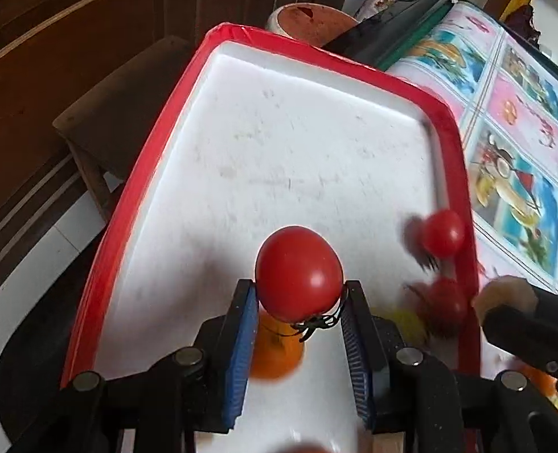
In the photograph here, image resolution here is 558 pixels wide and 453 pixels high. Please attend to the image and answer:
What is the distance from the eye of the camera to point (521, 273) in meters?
0.23

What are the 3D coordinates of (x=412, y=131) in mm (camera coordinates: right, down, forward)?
(109, -77, 265)

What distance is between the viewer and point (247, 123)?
0.22m

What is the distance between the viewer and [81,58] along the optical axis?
2.206 feet

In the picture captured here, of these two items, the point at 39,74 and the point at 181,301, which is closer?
the point at 181,301

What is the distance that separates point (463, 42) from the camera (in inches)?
14.47

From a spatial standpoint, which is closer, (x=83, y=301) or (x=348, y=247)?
(x=83, y=301)

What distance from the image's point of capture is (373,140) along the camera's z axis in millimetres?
247

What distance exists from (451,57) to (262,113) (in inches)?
10.53

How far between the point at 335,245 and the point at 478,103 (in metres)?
0.25

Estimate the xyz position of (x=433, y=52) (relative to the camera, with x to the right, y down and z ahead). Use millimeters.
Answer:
(176, -198, 338)

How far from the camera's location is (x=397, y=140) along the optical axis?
0.25 m

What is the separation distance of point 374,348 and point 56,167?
99.1 cm

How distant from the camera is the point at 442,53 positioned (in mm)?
339

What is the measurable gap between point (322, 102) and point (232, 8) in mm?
1082

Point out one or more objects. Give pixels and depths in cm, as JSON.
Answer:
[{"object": "red tomato", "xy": [299, 274], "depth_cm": 10.7}, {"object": "wooden stool", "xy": [121, 116], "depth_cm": 57.9}, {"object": "dark wooden cabinet", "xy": [19, 70], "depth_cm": 53.1}]

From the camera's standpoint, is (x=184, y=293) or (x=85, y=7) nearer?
(x=184, y=293)

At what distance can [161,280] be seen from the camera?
17.1 centimetres
